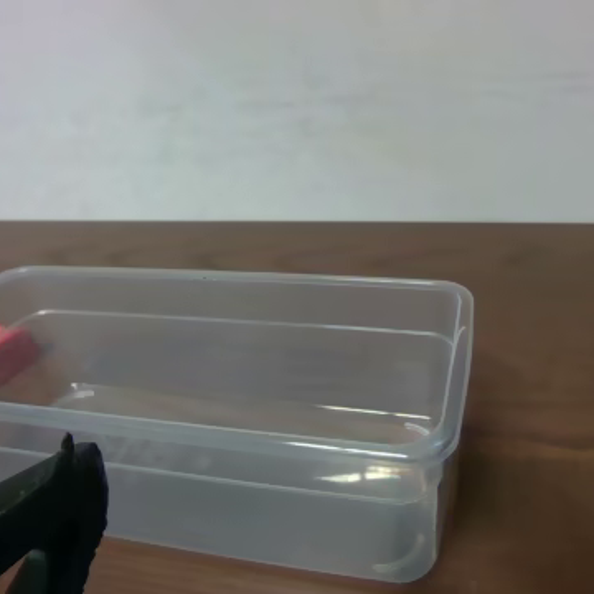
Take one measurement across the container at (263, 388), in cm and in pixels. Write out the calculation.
Real size: about 14.9 cm
Edges: (136, 539), (170, 271)
Size in the image = sqrt((170 - 136)^2 + (539 - 271)^2) = 270 px
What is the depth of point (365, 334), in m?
0.318
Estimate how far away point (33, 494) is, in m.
0.075
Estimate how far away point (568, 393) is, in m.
0.354
